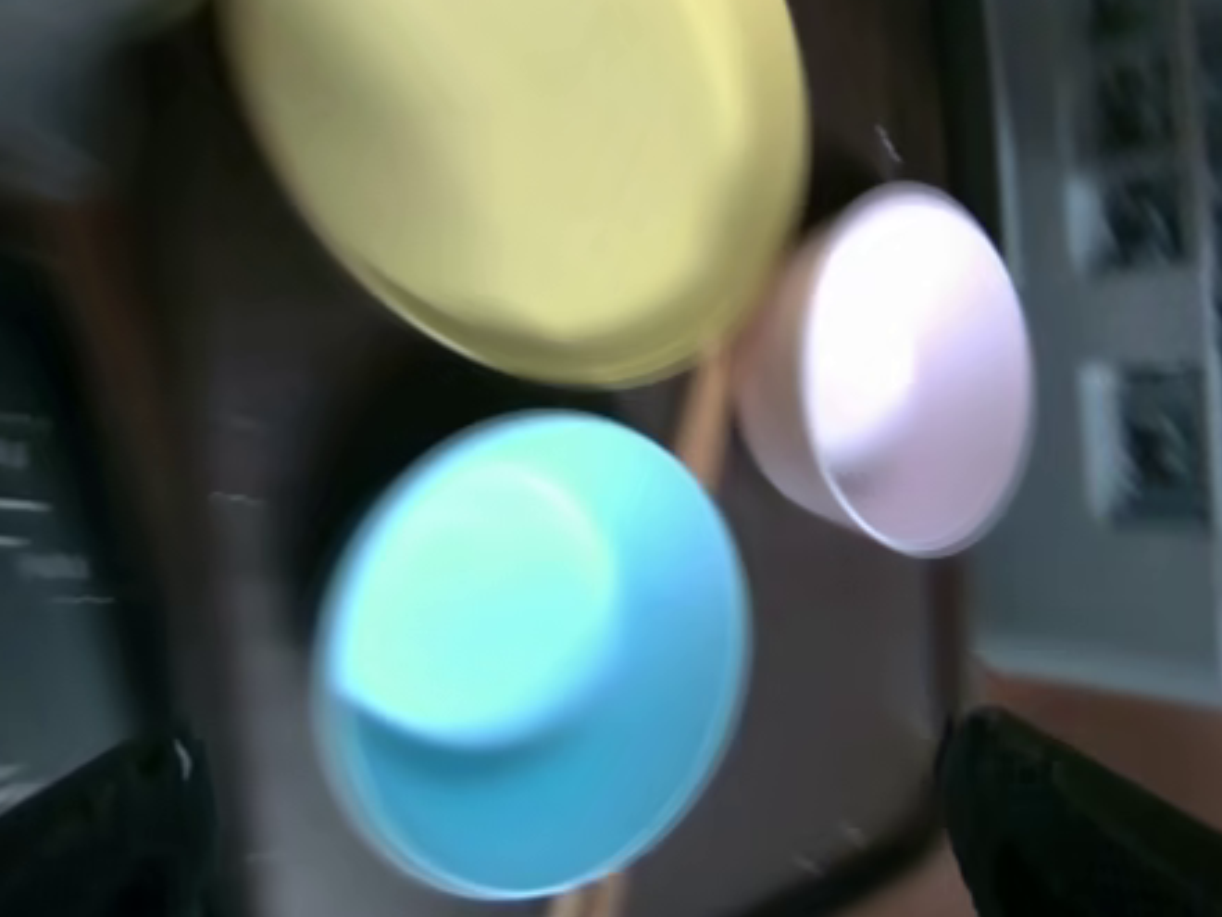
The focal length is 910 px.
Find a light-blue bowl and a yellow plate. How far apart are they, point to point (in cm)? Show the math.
Light-blue bowl: at (537, 601), depth ≈ 27.4 cm
Yellow plate: at (523, 95), depth ≈ 27.2 cm
Difference in the image plane ≈ 15.3 cm
Depth difference = 27.4 - 27.2 = 0.2 cm
Total distance = √(difference in the image plane² + depth difference²) = √(15.3² + 0.2²) = 15.3 cm
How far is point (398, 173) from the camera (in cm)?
25.1
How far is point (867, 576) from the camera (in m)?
0.358
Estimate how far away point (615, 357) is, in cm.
28.1
